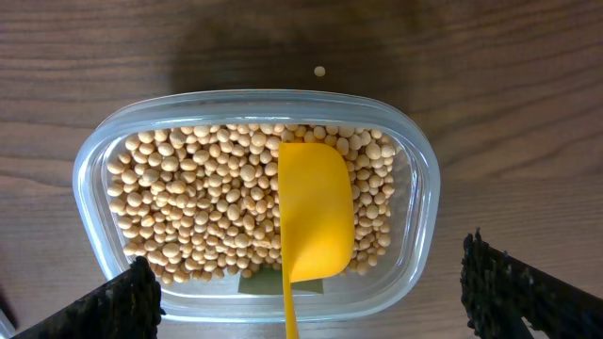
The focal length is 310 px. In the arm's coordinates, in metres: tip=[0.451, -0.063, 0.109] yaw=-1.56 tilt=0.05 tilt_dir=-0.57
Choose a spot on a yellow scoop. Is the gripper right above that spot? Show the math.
Yellow scoop: pixel (316, 207)
Where the gripper would land: (296, 215)
Offset right in the picture ~ 0.008 m
Offset up in the picture ~ 0.003 m
Picture right, in the arm's axes = (cos(yaw), sin(yaw)) = (cos(-1.56), sin(-1.56)) = (0.011, -1.000)
Picture up, in the arm's axes = (-sin(yaw), cos(yaw)) = (1.000, 0.011)
Move = offset right * picture right + offset up * picture up = 0.008 * (0.011, -1.000) + 0.003 * (1.000, 0.011) = (0.003, -0.008) m
Target = tip + move = (0.451, -0.063) + (0.003, -0.008) = (0.454, -0.071) m
Length of the move = sqrt(0.003**2 + (-0.008)**2) = 0.009 m
Lined up (within 0.02 m)? 0.009 < 0.02, so yes
